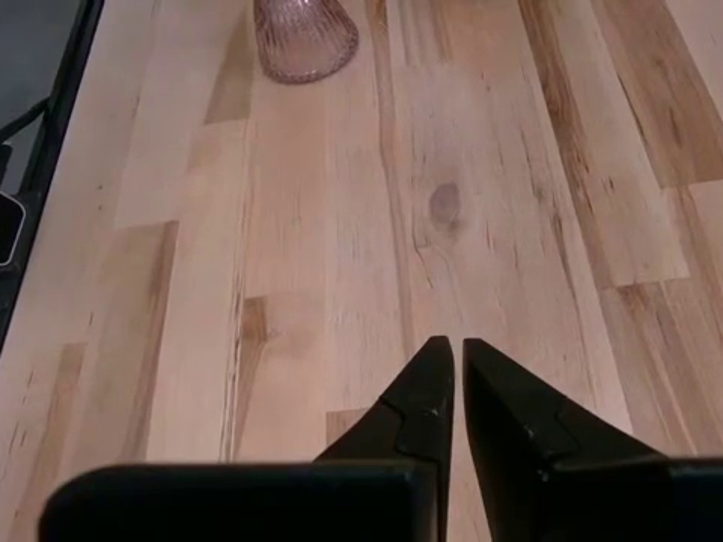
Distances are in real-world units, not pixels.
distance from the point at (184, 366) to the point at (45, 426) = 7.5cm.
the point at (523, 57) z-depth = 29.4cm.
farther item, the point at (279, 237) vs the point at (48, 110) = The point at (48, 110).
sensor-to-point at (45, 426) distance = 26.4cm.
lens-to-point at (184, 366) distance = 25.9cm.
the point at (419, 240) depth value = 25.7cm.
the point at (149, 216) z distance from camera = 30.9cm.
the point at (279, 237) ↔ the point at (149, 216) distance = 8.7cm.
